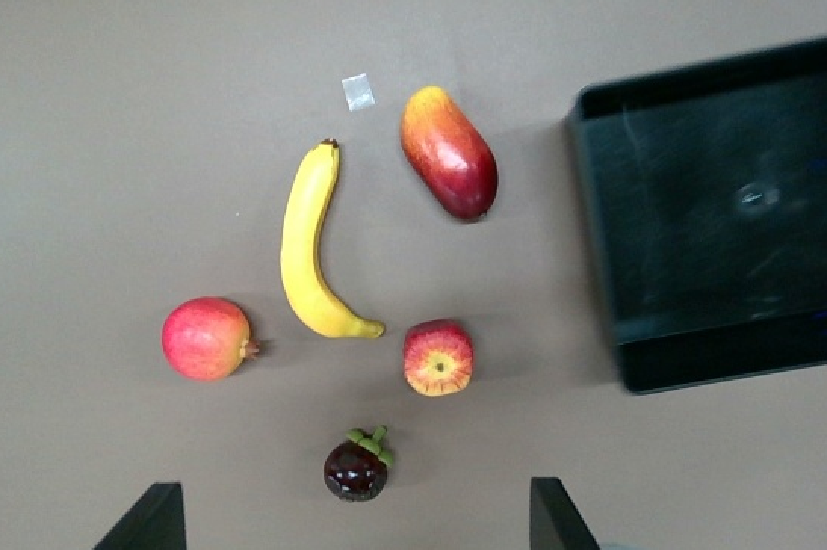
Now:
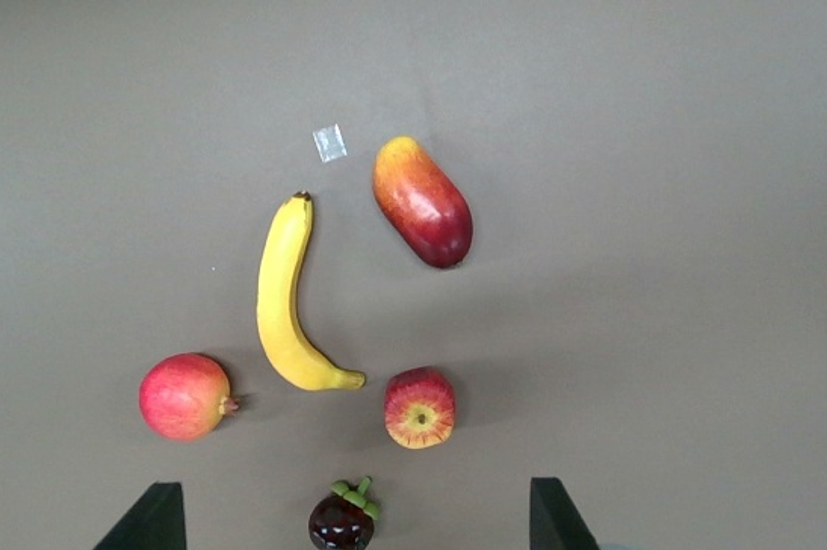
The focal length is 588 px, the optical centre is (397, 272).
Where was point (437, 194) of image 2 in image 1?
[465, 144]
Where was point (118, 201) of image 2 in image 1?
[146, 143]
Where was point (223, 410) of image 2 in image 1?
[243, 353]
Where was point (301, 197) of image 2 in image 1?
[328, 144]
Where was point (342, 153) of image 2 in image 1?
[370, 102]
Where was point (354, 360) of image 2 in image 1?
[374, 309]
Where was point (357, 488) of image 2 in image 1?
[372, 436]
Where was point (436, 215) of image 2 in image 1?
[463, 165]
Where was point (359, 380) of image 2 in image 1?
[378, 329]
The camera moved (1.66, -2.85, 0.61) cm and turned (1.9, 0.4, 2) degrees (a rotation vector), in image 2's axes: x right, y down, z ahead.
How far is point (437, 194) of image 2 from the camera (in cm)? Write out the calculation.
Match in image 1: (465, 144)
Lens distortion: small
With the camera's turn undone = (465, 144) rotated by (-1.9, -0.4, -2) degrees = (456, 162)
Parallax in y = 162 - 194 = -32 px
Pixels from centre = 162 - 272 = -110 px
Depth = (focal length * move down - pixels from centre * move ahead) / parallax = (588 * (-2.85) - (-110) * 0.61) / (-32) = (-1675.8 - (-67.1)) / (-32) = -1608.7 / (-32) = 50.3 cm
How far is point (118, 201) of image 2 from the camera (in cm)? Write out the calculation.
Match in image 1: (146, 143)
Lens distortion: small
With the camera's turn undone = (146, 143) rotated by (-1.9, -0.4, -2) degrees = (139, 172)
Parallax in y = 172 - 201 = -29 px
Pixels from centre = 172 - 272 = -100 px
Depth = (focal length * move down - pixels from centre * move ahead) / parallax = (588 * (-2.85) - (-100) * 0.61) / (-29) = (-1675.8 - (-61)) / (-29) = -1614.8 / (-29) = 55.7 cm
